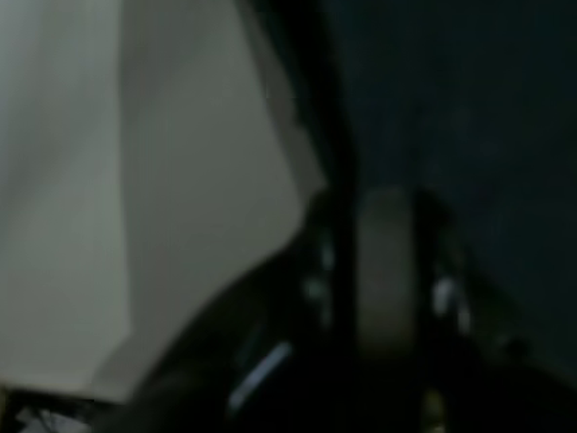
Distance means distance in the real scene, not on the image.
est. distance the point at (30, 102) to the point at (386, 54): 3.0 inches
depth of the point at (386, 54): 6.0 inches
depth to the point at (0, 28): 6.5 inches
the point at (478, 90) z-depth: 6.1 inches
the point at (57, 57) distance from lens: 6.5 inches
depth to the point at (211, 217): 6.4 inches
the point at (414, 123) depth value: 6.0 inches
